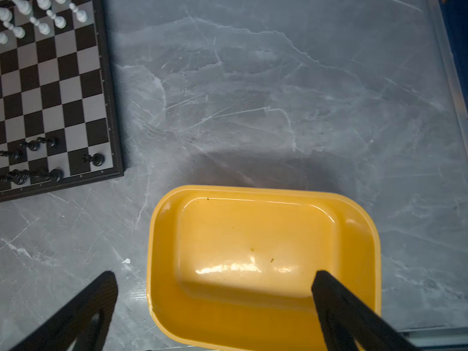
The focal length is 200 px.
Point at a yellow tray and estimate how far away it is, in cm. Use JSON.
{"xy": [241, 245], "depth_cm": 28.0}
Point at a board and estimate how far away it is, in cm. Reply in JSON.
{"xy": [21, 91], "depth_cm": 32.9}
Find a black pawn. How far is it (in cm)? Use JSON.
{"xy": [15, 154], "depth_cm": 31.5}
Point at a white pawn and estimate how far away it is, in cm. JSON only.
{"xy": [81, 14], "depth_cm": 31.1}
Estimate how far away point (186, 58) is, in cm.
31.2
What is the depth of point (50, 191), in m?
0.313
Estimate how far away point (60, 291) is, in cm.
32.2
